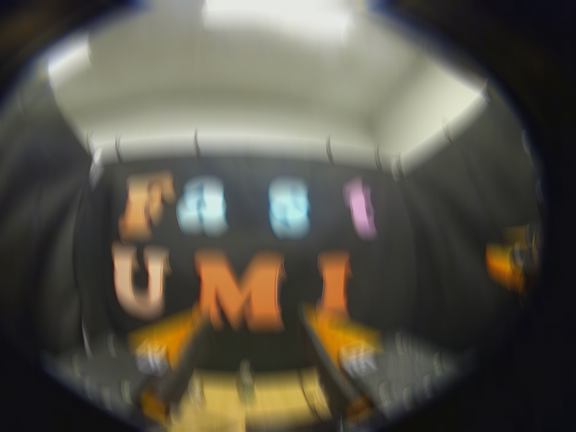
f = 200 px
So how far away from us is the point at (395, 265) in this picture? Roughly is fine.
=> 68 cm, roughly.
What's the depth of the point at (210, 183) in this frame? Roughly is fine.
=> Approximately 69 cm.
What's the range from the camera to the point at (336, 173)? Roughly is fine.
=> Its depth is about 81 cm.
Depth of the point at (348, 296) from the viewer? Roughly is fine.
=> Estimated at 62 cm.
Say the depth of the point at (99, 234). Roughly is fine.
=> Somewhere near 48 cm.
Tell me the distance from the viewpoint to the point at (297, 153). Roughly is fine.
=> The depth is 84 cm.
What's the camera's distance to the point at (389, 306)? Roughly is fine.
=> 63 cm or so.
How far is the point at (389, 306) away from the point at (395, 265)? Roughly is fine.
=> roughly 19 cm
